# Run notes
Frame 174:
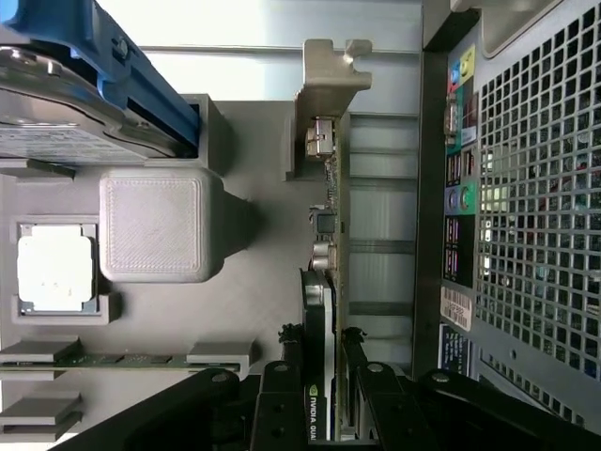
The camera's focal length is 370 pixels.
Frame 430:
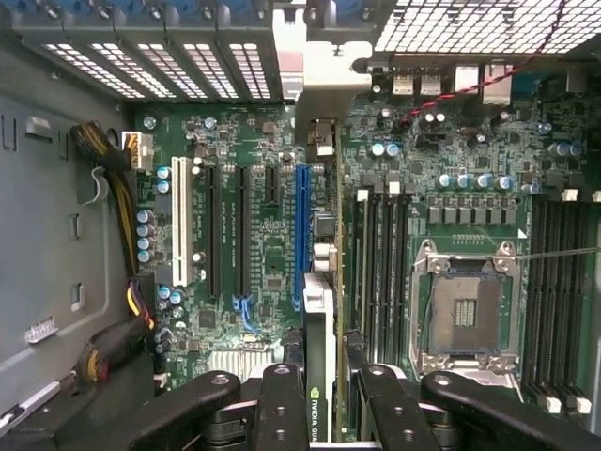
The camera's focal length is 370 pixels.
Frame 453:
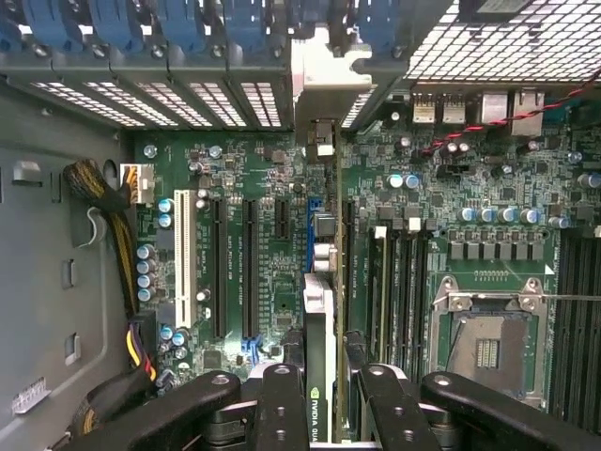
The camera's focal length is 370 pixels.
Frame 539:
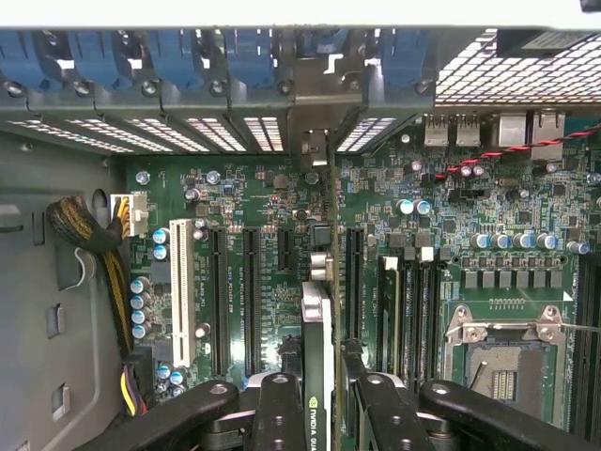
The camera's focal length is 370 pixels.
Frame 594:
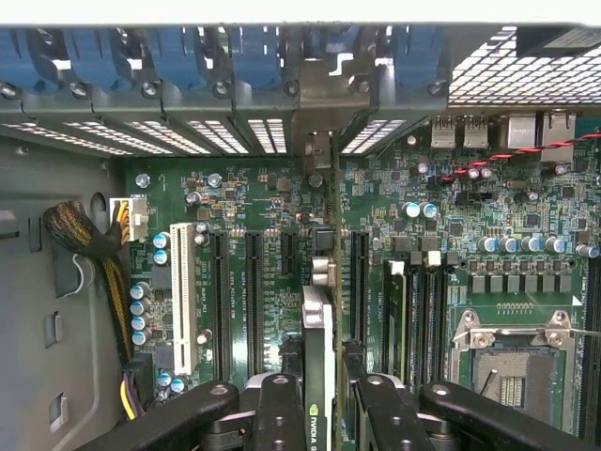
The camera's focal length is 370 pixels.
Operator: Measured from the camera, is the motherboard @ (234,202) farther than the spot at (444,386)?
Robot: yes
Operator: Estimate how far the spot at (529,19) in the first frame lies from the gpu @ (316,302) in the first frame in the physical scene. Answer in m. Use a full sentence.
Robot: The direct distance between the gpu @ (316,302) in the first frame and the spot at (529,19) in the first frame works out to 0.137 metres.
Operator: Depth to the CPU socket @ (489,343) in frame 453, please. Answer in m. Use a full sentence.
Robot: The camera depth at the CPU socket @ (489,343) in frame 453 is 0.244 metres.
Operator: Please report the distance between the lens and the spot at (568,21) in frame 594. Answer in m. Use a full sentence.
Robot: The camera sees the spot at (568,21) in frame 594 at a depth of 0.066 metres.
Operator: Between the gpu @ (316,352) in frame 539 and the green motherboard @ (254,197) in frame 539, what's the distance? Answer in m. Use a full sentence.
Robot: From the gpu @ (316,352) in frame 539 to the green motherboard @ (254,197) in frame 539 it is 0.109 metres.
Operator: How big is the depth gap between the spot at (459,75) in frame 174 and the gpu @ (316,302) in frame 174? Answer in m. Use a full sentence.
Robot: Along the optical axis, the spot at (459,75) in frame 174 lies beyond the gpu @ (316,302) in frame 174 by 0.054 metres.
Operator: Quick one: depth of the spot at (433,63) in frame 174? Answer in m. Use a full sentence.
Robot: The camera sees the spot at (433,63) in frame 174 at a depth of 0.215 metres.
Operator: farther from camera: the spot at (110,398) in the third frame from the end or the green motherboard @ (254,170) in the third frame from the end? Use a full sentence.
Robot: As for the spot at (110,398) in the third frame from the end and the green motherboard @ (254,170) in the third frame from the end, the farther away is the green motherboard @ (254,170) in the third frame from the end.
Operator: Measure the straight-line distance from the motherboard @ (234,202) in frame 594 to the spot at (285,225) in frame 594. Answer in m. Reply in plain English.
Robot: Straight-line distance, the motherboard @ (234,202) in frame 594 to the spot at (285,225) in frame 594: 0.033 metres.
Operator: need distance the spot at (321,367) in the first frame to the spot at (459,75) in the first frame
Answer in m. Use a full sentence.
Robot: The spot at (459,75) in the first frame lies at a distance from the spot at (321,367) in the first frame of about 0.168 metres.
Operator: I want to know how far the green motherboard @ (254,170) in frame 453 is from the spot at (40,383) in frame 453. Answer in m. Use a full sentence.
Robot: Going straight from the green motherboard @ (254,170) in frame 453 to the spot at (40,383) in frame 453 covers 0.157 metres.
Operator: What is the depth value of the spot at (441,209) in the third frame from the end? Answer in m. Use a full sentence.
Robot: The estimated depth of the spot at (441,209) in the third frame from the end from the camera is 0.238 metres.
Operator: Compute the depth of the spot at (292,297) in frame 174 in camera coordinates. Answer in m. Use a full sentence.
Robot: The spot at (292,297) in frame 174 sits 0.233 metres from the camera.
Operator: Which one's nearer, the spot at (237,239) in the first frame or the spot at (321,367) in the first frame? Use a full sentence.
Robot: Between the spot at (237,239) in the first frame and the spot at (321,367) in the first frame, the one more in the foreground is the spot at (321,367) in the first frame.
